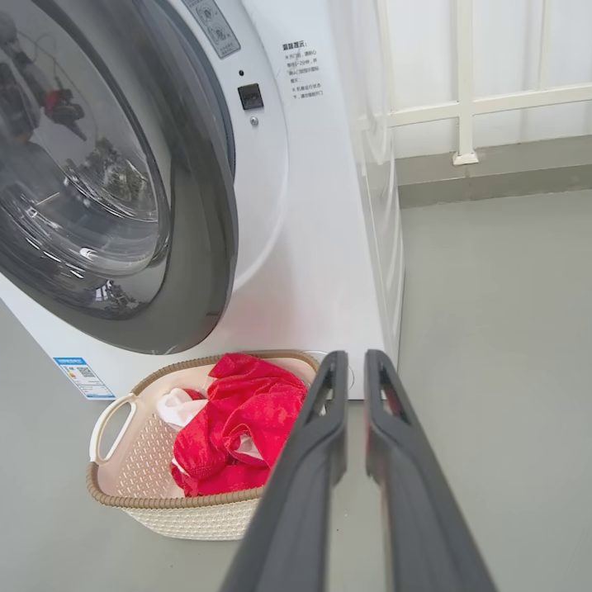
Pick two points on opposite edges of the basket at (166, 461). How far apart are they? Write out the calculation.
True size ≈ 22.9 cm
Edge pixels: (140, 381), (192, 538)
Apparent size = √((192 − 140)² + (538 − 381)²) = 165 px
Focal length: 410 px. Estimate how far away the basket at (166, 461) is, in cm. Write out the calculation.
Depth = focal length × true size ÷ apparent size = 410 × 22.9 ÷ 165 = 56.9 cm
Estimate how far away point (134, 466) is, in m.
0.544
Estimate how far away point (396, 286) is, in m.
0.721
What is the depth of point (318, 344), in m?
0.585
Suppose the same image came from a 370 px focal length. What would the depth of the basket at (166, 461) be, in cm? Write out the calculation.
Depth = focal length × true size ÷ apparent size = 370 × 22.9 ÷ 165 = 51.4 cm
